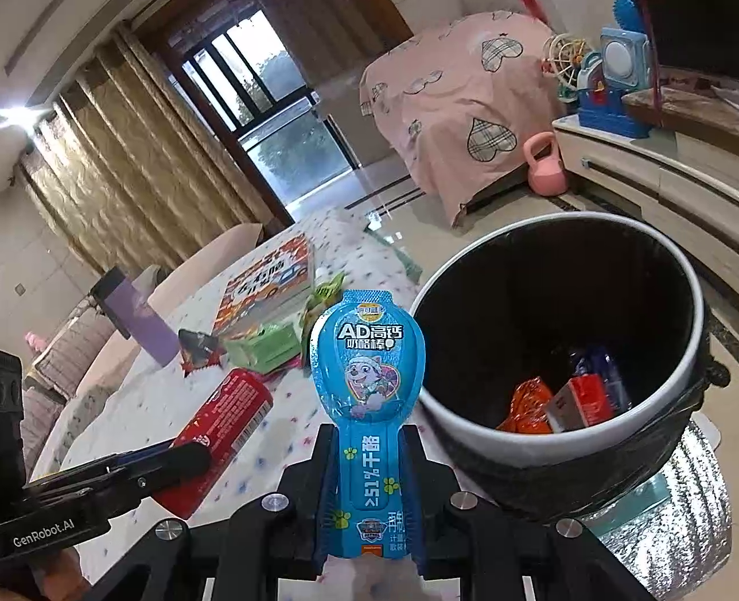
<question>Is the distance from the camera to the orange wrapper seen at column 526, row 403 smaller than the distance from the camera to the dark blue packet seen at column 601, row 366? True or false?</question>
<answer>False</answer>
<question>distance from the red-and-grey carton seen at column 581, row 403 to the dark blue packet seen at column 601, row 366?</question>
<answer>5.6 cm</answer>
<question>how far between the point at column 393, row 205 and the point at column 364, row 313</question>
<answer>210.3 cm</answer>
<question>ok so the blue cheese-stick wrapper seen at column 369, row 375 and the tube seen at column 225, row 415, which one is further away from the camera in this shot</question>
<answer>The tube</answer>
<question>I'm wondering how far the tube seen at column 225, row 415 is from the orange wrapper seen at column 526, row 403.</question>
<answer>24.9 cm</answer>
